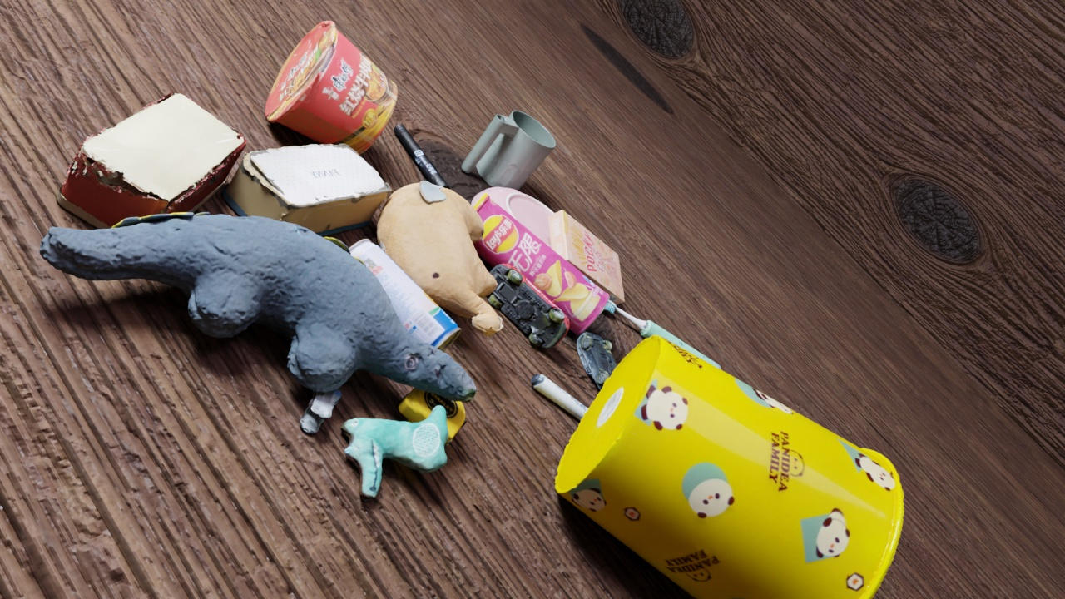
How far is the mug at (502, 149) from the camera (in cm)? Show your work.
Edge pixels: (534, 118), (488, 184)
True span ~ 12.3 cm
Span in the image = sqrt((534 - 488)**2 + (184 - 118)**2) = 80 px
Focal length ~ 760 px
Depth = focal length * true span / span in the image = 760 * 12.3 / 80 = 116.8 cm
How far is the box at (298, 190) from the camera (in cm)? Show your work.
Edge pixels: (239, 163), (387, 197)
True span ~ 16.1 cm
Span in the image = sqrt((387 - 239)**2 + (197 - 163)**2) = 152 px
Depth = focal length * true span / span in the image = 760 * 16.1 / 152 = 80.5 cm
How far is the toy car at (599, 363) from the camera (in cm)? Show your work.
Edge pixels: (579, 335), (601, 388)
True span ~ 7.2 cm
Span in the image = sqrt((601 - 579)**2 + (388 - 335)**2) = 57 px
Depth = focal length * true span / span in the image = 760 * 7.2 / 57 = 96.0 cm
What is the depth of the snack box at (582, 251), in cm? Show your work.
Edge pixels: (548, 219), (622, 283)
True span ~ 14.0 cm
Span in the image = sqrt((622 - 548)**2 + (283 - 219)**2) = 98 px
Depth = focal length * true span / span in the image = 760 * 14.0 / 98 = 108.6 cm
